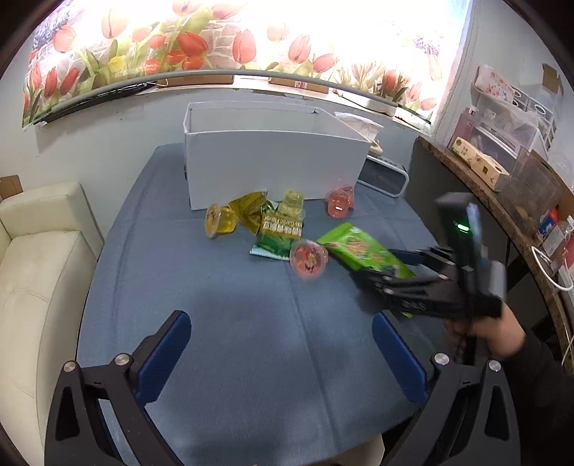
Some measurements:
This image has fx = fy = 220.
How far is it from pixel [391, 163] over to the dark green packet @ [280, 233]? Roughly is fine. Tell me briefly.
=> The distance separating pixel [391, 163] and the dark green packet @ [280, 233] is roughly 31 cm.
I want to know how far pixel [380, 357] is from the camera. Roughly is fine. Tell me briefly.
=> The camera sees pixel [380, 357] at a depth of 20 cm.
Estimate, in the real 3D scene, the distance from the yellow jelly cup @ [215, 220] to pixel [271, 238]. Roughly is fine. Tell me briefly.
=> The distance from the yellow jelly cup @ [215, 220] to pixel [271, 238] is 7 cm.
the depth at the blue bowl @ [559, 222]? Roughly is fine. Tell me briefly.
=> I don't see the blue bowl anywhere in the frame.
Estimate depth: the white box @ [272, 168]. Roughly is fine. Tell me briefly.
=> From where the picture was taken, the white box @ [272, 168] is about 30 cm away.
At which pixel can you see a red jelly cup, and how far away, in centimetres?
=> [308, 258], 25 cm
